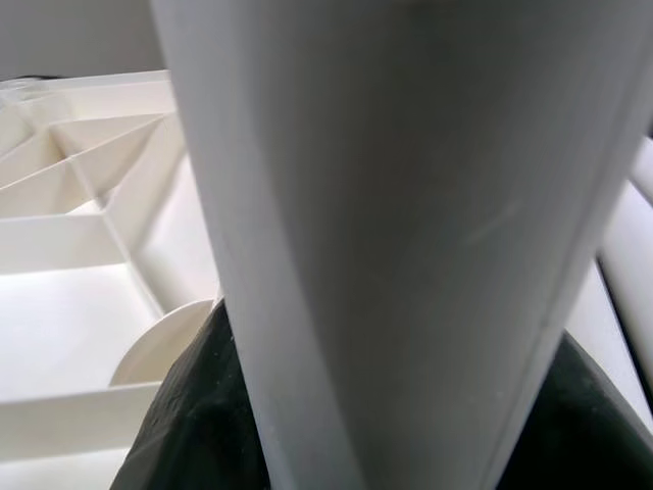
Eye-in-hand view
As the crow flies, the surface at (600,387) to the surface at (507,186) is 0.035 meters.
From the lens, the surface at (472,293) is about 0.055 meters away.
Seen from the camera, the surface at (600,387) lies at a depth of 0.061 meters.
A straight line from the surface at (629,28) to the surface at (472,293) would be 0.050 meters long.
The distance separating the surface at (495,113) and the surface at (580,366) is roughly 0.044 meters.
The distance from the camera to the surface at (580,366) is 0.064 meters.
